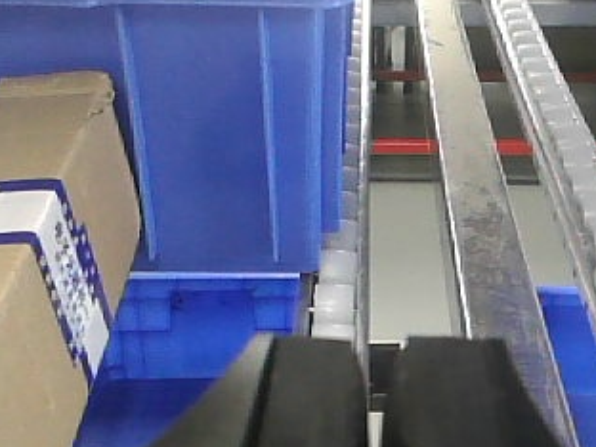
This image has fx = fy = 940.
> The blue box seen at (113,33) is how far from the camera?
43.2 cm
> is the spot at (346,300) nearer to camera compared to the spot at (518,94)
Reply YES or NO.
YES
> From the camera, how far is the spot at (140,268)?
50.9 cm
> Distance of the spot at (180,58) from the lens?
43.4 cm
